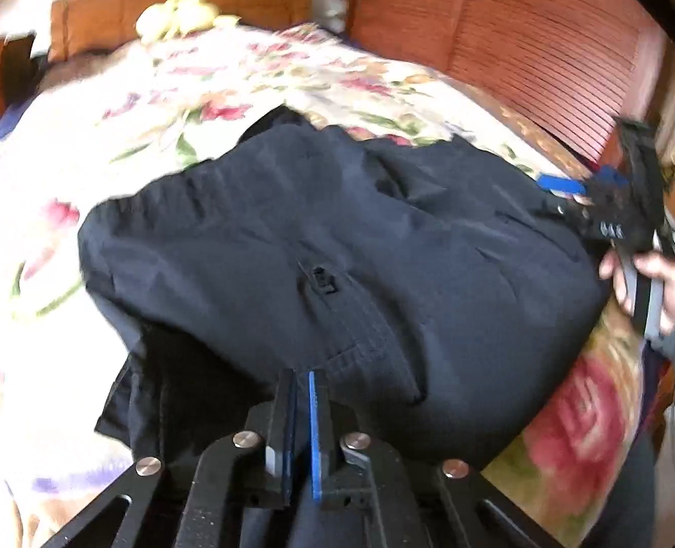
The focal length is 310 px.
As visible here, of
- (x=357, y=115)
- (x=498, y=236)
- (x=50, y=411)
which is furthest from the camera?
(x=357, y=115)

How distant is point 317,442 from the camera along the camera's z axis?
72 millimetres

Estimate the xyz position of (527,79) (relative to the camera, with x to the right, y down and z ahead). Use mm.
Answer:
(598, -611, 695)

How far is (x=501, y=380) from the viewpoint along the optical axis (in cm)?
12.1

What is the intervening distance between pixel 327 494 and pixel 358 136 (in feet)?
1.396

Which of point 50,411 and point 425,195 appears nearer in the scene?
point 50,411

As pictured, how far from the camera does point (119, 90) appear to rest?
51.9cm

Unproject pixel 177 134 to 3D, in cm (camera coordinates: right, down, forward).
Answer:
(-20.7, -19.3, 35.0)

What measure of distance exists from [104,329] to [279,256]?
0.125m

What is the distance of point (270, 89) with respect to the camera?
51.6 centimetres

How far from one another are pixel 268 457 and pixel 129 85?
0.869m

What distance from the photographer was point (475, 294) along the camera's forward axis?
0.158m

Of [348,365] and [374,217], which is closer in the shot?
[348,365]

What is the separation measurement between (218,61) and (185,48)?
1.191 ft

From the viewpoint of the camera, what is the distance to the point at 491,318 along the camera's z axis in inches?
5.71

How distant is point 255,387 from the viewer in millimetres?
126

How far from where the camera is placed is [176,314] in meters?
0.137

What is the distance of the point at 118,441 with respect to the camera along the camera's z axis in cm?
11.4

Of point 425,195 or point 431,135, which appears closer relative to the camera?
point 425,195

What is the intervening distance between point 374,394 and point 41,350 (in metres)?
0.211

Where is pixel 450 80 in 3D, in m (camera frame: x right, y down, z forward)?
(0.320, -0.535, 0.701)

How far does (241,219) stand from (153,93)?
54.7cm

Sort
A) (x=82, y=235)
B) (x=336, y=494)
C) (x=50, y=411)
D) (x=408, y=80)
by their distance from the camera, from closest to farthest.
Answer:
(x=336, y=494)
(x=50, y=411)
(x=82, y=235)
(x=408, y=80)
